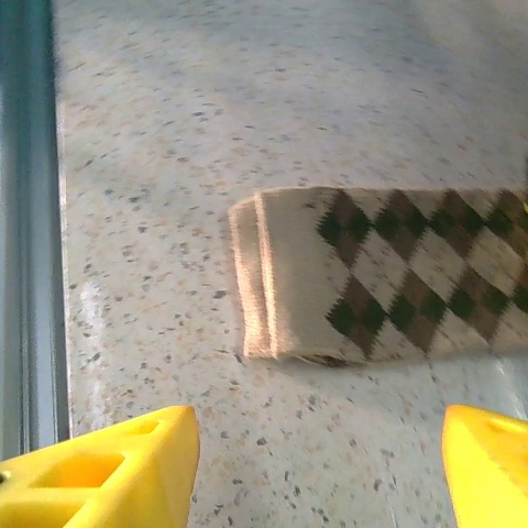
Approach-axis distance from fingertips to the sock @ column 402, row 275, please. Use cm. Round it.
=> 10 centimetres in the pointing direction.
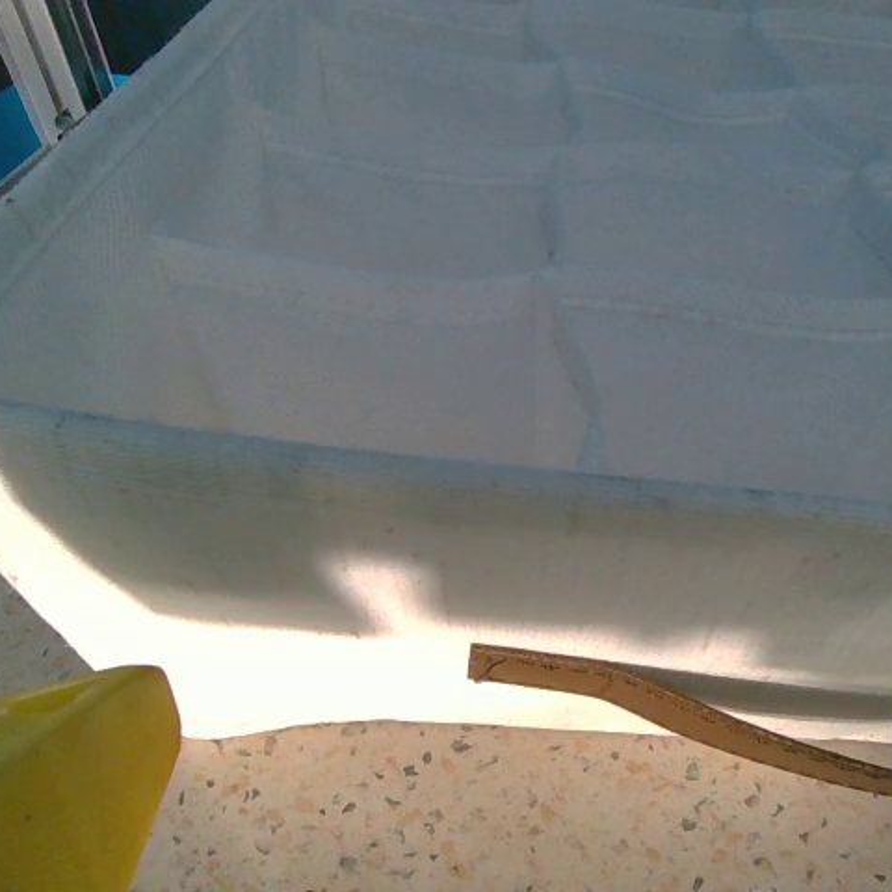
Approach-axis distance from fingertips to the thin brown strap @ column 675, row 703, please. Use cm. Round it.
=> 2 centimetres in the pointing direction.
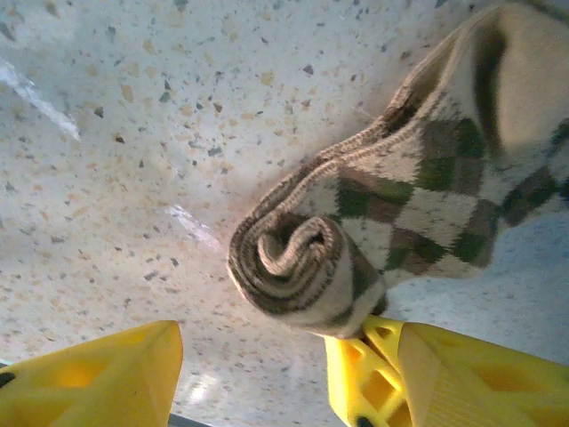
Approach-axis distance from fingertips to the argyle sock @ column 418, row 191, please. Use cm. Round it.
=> 3 centimetres in the pointing direction.
